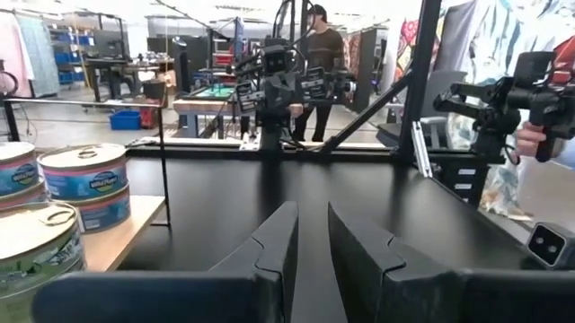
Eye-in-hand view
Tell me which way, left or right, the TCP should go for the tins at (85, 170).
Left.

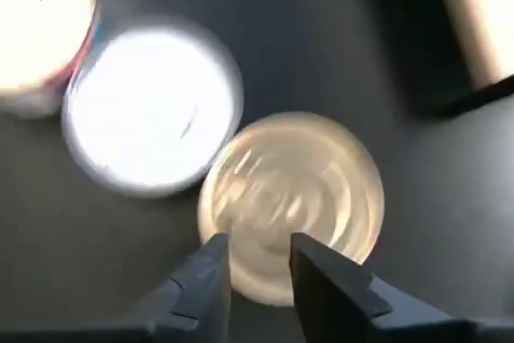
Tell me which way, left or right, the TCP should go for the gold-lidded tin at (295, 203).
Right.

